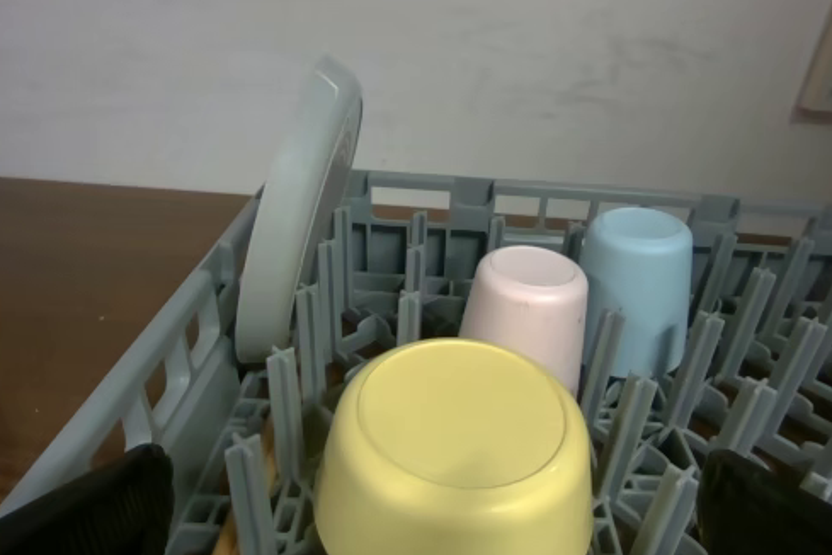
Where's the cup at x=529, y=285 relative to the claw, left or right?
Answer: Right
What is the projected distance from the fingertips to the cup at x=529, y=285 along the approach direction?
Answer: Around 17.3cm
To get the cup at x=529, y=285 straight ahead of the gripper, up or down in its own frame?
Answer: Down
